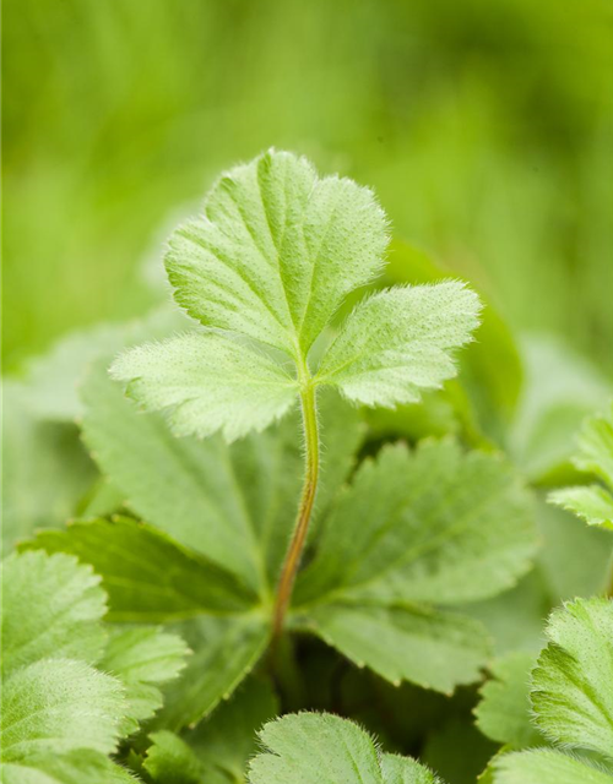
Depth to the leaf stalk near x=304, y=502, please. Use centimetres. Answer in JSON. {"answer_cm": 20}
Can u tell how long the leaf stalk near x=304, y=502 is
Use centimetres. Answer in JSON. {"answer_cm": 4}
